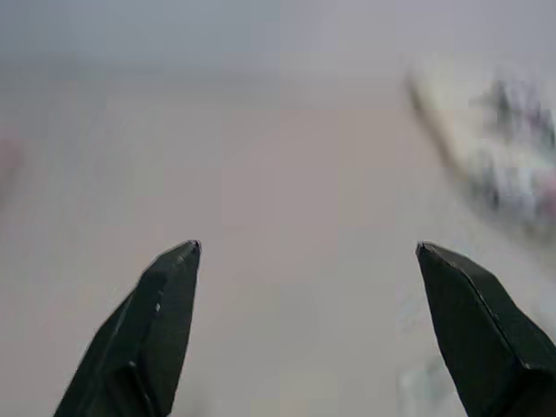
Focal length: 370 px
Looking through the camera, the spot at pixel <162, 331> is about 3.0 inches away.
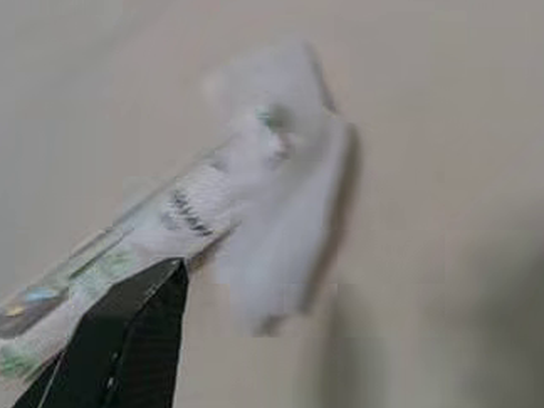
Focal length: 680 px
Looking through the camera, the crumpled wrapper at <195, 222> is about 7.2 inches away.
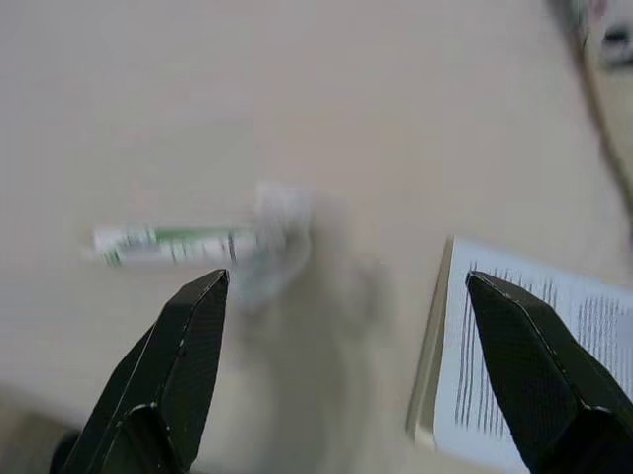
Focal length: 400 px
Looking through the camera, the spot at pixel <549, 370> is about 2.8 inches away.
